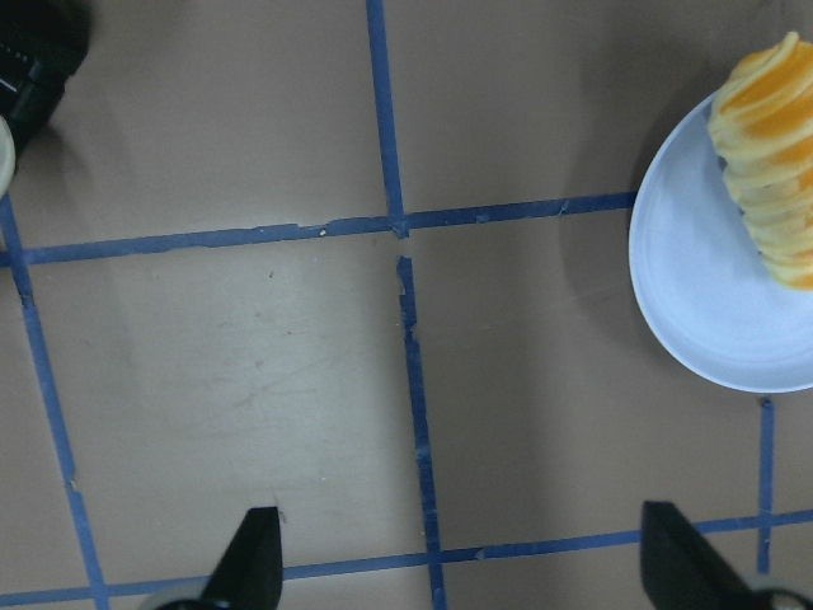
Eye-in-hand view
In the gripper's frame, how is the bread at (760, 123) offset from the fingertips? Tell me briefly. You'd move 17.2 centimeters right, 13.7 centimeters up and 16.9 centimeters forward.
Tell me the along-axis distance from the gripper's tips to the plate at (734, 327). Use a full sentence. Ignoring sideways offset, the plate at (734, 327) is ahead of the fingertips along the tool axis by 23.5 centimeters.
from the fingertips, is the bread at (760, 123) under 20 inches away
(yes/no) yes
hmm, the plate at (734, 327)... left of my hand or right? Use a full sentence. Relative to the gripper, the plate at (734, 327) is on the right.
